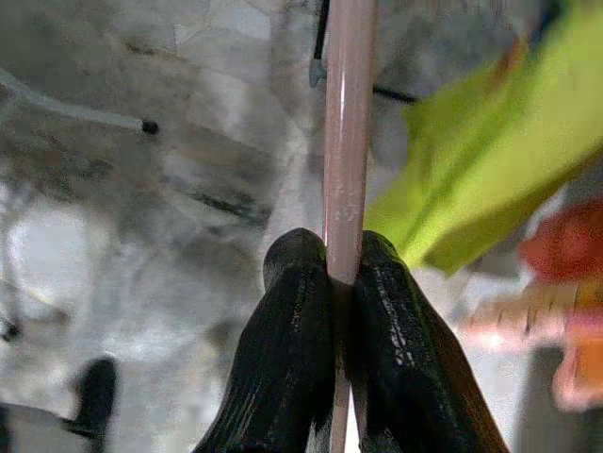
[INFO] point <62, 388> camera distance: 69.6 cm.
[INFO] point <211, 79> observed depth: 87.2 cm.
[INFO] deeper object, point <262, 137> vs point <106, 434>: Point <262, 137>.
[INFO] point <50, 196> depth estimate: 80.0 cm.
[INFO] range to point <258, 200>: 78.6 cm.
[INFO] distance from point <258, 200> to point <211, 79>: 31.9 cm.
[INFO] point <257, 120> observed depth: 84.1 cm.
